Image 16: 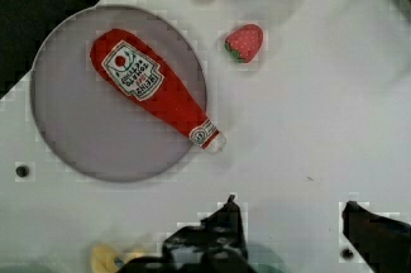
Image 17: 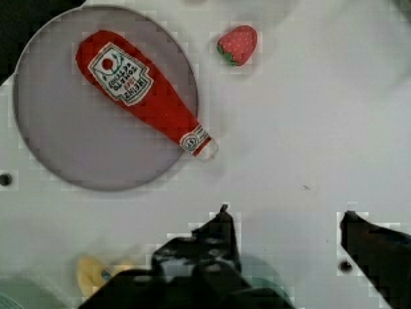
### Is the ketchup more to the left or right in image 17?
Left.

